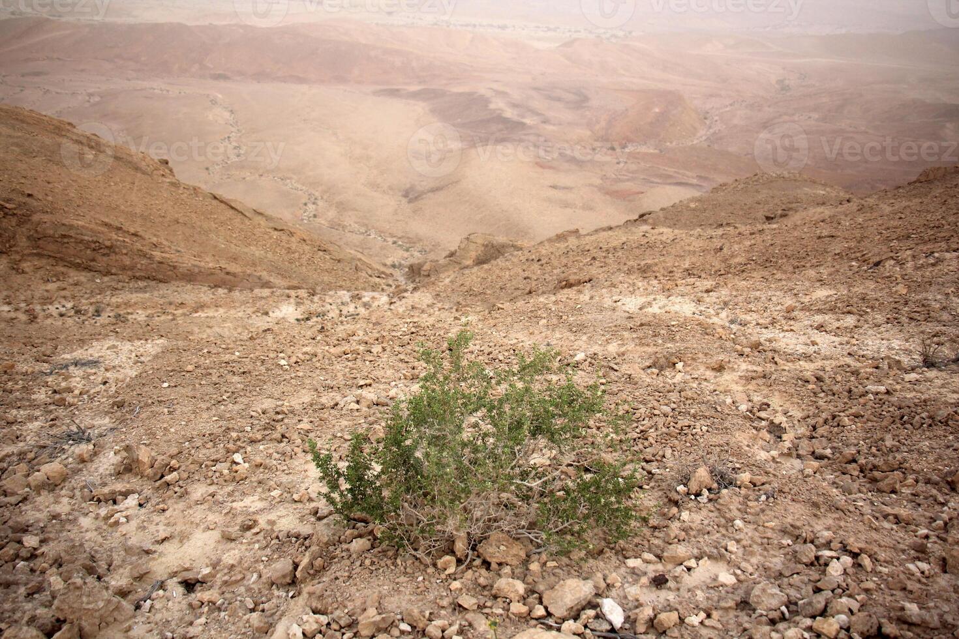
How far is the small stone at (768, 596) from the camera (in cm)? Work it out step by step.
Opposite edges: (749, 597), (787, 597)
Physical span ≈ 17.4 cm
Apparent span = 787 - 749 = 38 px
Focal length ≈ 550 px
Distance from the camera = focal length * physical span / apparent span = 550 * 17.4 / 38 = 251.8 cm
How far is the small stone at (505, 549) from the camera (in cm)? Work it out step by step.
Opposite edges: (479, 545), (526, 553)
Physical span ≈ 25.2 cm
Apparent span = sqrt((526 - 479)^2 + (553 - 545)^2) = 48 px
Distance from the camera = focal length * physical span / apparent span = 550 * 25.2 / 48 = 288.8 cm
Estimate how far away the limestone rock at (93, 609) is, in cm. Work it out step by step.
Opposite edges: (64, 585), (119, 630)
Physical span ≈ 34.8 cm
Apparent span = sqrt((119 - 64)^2 + (630 - 585)^2) = 71 px
Distance from the camera = focal length * physical span / apparent span = 550 * 34.8 / 71 = 269.6 cm
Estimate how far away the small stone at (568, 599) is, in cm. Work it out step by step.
Opposite edges: (542, 595), (593, 595)
Physical span ≈ 24.1 cm
Apparent span = 593 - 542 = 51 px
Distance from the camera = focal length * physical span / apparent span = 550 * 24.1 / 51 = 259.9 cm
